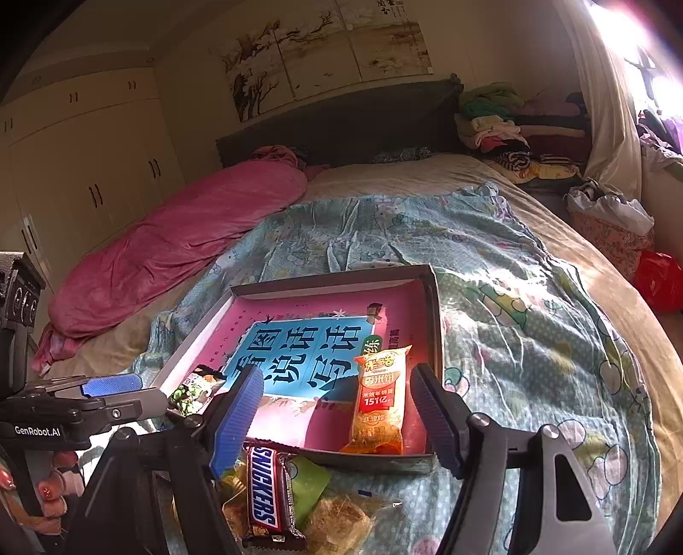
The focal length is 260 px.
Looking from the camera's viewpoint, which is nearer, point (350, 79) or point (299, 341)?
point (299, 341)

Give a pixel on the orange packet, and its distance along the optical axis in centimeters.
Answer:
(380, 397), 17.3 centimeters

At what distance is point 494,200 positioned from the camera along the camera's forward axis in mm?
498

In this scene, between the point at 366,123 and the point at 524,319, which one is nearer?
the point at 524,319

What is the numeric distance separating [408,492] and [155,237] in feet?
2.666

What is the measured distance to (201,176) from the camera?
2325mm

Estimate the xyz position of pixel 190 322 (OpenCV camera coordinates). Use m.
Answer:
(-0.250, 0.040, 0.391)

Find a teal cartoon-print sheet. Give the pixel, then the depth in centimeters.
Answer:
[491, 299], 25.2 centimeters

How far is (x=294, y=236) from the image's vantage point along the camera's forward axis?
1.958 feet

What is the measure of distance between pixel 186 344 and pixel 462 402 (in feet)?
1.088

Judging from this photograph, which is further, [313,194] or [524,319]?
[313,194]

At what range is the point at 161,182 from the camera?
2.105m

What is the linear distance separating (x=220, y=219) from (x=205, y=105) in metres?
2.288

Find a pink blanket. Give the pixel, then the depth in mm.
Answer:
(171, 239), 625 mm

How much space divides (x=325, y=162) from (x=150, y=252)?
1.679m

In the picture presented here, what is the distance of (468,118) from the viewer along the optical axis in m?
1.194

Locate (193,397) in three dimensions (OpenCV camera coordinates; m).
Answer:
(-0.149, 0.102, 0.227)

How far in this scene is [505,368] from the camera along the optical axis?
186mm

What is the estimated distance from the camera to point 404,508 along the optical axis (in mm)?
126

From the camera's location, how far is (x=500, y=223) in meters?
0.413
